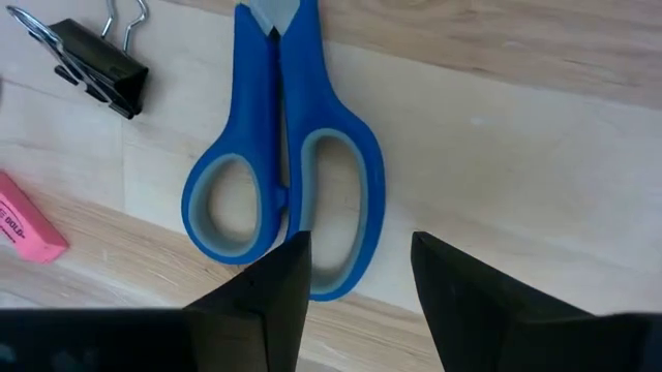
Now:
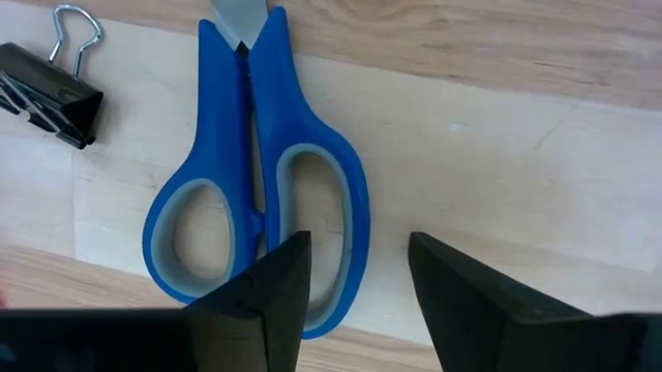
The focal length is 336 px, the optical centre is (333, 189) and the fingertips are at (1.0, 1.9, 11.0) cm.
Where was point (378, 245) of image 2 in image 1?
[391, 224]
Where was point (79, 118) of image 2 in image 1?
[127, 92]
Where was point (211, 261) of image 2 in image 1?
[242, 225]
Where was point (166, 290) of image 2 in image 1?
[200, 248]
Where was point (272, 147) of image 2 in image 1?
[298, 129]
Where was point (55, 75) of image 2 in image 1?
[106, 51]
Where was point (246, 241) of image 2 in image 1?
[271, 213]
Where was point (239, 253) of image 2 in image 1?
[264, 224]
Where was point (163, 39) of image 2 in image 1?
[202, 20]
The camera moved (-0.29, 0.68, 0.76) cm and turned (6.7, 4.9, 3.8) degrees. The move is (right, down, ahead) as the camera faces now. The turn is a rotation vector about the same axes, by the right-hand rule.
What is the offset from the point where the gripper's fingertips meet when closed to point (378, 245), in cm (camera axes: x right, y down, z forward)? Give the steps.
Same point in image 1: (391, 224)
Lens distortion: small
Corrected for the turn = (391, 224) rotated by (-6.7, -4.9, -3.8) degrees = (366, 261)
Shift in y = 261 − 245 = 16 px
Pixels from centre = 261 − 189 = 72 px
Depth = (focal length × move down − pixels from centre × move ahead) / shift = (336 × 0.68 − 72 × 0.76) / 16 = (228.48 − 54.72) / 16 = 173.76 / 16 = 10.9 cm
Right of the camera = (x − centre x) × depth / focal length = (378 − 333) × 10.9 / 336 = 1.5 cm
Down from the camera = (y − centre y) × depth / focal length = (245 − 189) × 10.9 / 336 = 1.8 cm
From the fingertips = (right, down, depth) − fingertips = (1.5, 1.8, 10.9) − (1.0, 1.9, 11.0) = (0.5, -0.1, -0.1) cm
Is that point where the fingertips would close? yes
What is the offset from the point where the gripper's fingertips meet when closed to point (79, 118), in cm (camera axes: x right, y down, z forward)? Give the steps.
Same point in image 1: (127, 92)
Lens distortion: small
Corrected for the turn = (127, 92) rotated by (-6.7, -4.9, -3.8) degrees = (86, 144)
Shift in y = 144 − 118 = 26 px
Pixels from centre = 144 − 189 = -45 px
Depth = (focal length × move down − pixels from centre × move ahead) / shift = (336 × 0.68 − (-45) × 0.76) / 26 = (228.48 − (-34.2)) / 26 = 262.68 / 26 = 10.1 cm
Right of the camera = (x − centre x) × depth / focal length = (79 − 333) × 10.1 / 336 = -7.6 cm
Down from the camera = (y − centre y) × depth / focal length = (118 − 189) × 10.1 / 336 = -2.1 cm
From the fingertips = (right, down, depth) − fingertips = (-7.6, -2.1, 10.1) − (1.0, 1.9, 11.0) = (-8.6, -4.0, -0.9) cm
Is that point where the fingertips would close? no
